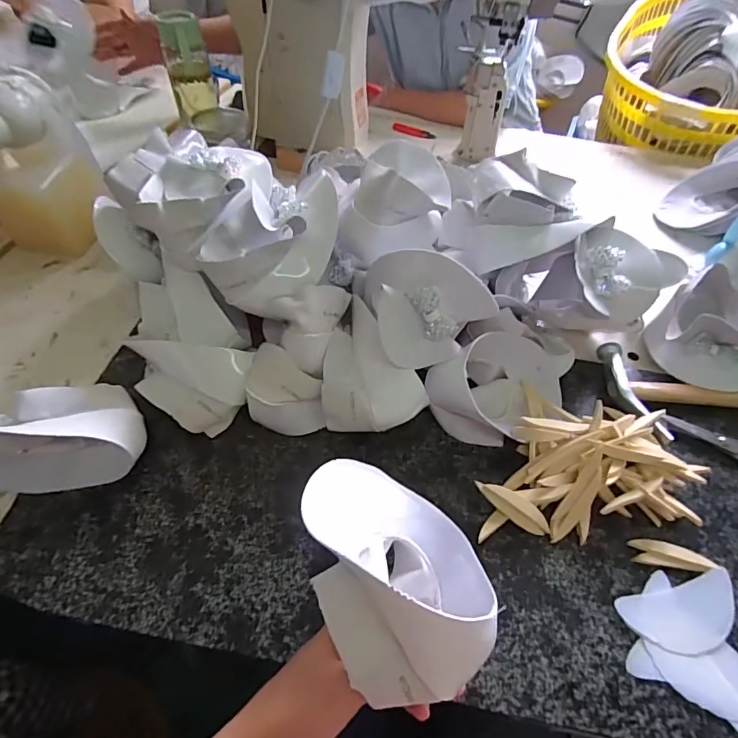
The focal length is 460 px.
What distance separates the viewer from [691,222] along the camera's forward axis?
766 millimetres

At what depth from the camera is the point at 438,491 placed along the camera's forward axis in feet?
1.530

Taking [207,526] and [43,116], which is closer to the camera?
[207,526]

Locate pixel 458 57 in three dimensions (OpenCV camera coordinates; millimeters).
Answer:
(206, -706, 1026)

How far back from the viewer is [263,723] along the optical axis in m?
0.269

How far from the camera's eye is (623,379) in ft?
1.734

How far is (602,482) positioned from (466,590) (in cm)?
19.5

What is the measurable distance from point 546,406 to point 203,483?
0.363 m

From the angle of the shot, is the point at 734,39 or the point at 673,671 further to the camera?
the point at 734,39

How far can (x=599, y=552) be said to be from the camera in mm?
429

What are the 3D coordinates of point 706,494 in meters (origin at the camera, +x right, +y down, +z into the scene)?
(0.348, 0.129, 0.455)

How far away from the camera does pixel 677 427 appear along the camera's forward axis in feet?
1.608

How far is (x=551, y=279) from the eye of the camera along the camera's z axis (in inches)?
20.63

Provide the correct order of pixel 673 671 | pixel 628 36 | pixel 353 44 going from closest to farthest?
pixel 673 671, pixel 353 44, pixel 628 36

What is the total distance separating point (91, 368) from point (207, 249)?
24.2 centimetres

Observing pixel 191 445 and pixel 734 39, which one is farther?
pixel 734 39

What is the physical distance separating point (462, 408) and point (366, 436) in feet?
0.362

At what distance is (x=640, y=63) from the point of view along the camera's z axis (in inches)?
41.07

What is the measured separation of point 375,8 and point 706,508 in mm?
1146

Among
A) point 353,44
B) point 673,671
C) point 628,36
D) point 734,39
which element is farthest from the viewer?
point 628,36

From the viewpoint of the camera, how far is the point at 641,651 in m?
0.378

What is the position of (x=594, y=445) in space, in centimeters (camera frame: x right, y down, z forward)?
(21.8, 7.4, 43.1)

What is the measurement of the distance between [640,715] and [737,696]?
0.273 ft
